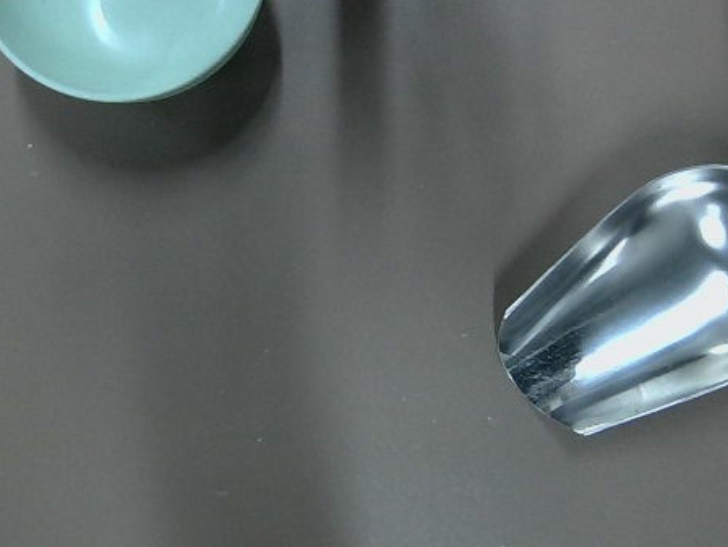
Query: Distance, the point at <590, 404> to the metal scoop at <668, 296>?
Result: 6.2 cm
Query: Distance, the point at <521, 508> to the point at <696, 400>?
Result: 10.1 cm
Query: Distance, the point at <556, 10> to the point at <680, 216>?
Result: 12.0 cm
